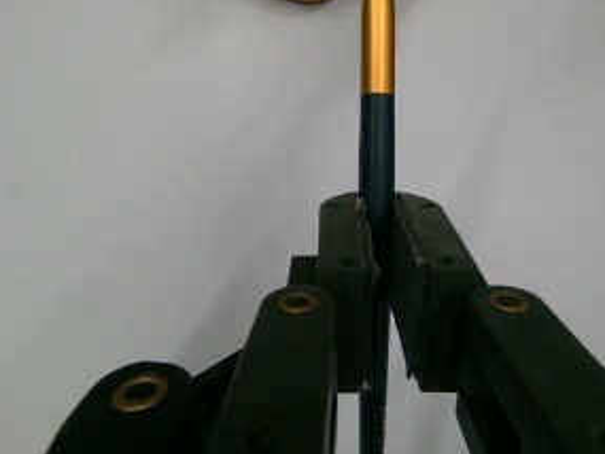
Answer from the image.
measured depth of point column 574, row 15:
22 centimetres
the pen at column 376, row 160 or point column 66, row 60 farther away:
point column 66, row 60
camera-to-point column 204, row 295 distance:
17 centimetres
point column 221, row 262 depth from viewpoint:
18 centimetres
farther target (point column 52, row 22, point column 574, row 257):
point column 52, row 22
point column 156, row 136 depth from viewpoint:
20 centimetres
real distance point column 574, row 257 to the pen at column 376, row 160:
13 centimetres
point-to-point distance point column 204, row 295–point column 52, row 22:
15 centimetres
